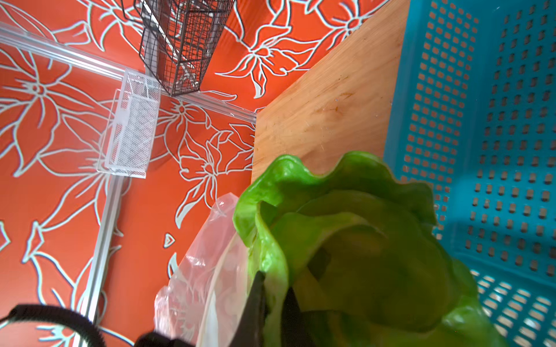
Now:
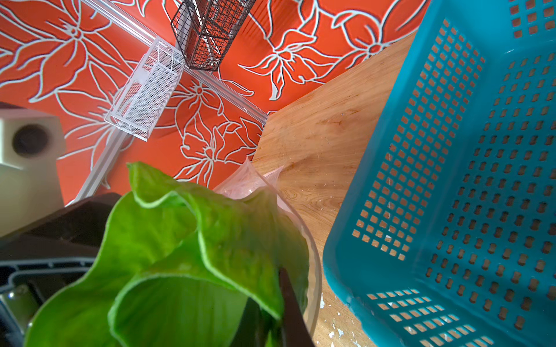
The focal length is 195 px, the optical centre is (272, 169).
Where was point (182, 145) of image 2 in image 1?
[181, 169]
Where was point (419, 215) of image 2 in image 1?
[446, 192]
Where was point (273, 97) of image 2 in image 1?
[257, 95]
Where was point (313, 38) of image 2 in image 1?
[288, 28]
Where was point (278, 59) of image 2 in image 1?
[255, 57]
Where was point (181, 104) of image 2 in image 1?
[167, 129]
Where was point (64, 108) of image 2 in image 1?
[52, 171]
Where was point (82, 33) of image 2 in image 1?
[45, 87]
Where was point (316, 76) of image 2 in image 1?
[298, 64]
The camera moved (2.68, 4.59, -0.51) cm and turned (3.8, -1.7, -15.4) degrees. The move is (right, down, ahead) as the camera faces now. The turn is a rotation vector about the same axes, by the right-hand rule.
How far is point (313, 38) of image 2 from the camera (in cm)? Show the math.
Same point in image 1: (288, 28)
Lens distortion: small, but non-square pixels can throw off triangulation
Depth by eye ≈ 47.7 cm
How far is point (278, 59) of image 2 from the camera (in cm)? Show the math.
Same point in image 1: (255, 57)
Lens distortion: small, but non-square pixels can throw off triangulation
Depth by eye ≈ 57.2 cm
